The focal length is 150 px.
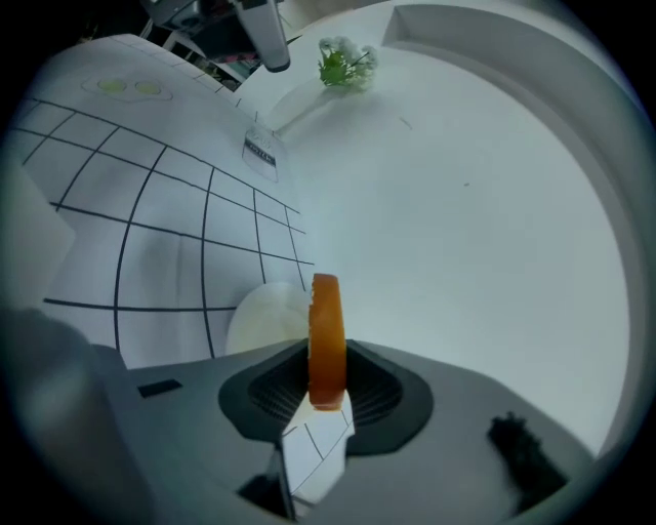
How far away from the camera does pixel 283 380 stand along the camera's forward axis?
0.231ft

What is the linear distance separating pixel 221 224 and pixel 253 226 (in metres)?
0.046

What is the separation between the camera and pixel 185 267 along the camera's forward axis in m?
0.101

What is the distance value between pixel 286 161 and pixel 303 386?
467 mm

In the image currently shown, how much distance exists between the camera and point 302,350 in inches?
3.58

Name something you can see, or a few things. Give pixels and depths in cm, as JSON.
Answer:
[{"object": "plate", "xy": [264, 317], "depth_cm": 14.6}, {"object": "bread", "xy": [326, 333], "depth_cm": 9.4}]

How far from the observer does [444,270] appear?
0.179m

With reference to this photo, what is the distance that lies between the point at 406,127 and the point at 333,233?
0.258m

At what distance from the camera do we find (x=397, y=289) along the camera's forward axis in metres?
0.209

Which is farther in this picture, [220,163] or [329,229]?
[329,229]

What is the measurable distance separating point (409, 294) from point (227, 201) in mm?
271

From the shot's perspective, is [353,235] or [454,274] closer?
[454,274]

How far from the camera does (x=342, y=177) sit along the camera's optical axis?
0.286 metres

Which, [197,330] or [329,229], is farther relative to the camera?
[329,229]

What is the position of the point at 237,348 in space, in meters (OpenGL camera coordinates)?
(-0.078, -0.075, -0.110)

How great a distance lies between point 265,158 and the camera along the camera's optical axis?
290 mm

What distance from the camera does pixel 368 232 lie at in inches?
9.60

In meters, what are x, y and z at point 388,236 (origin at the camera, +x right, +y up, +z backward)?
(0.093, 0.037, -0.226)
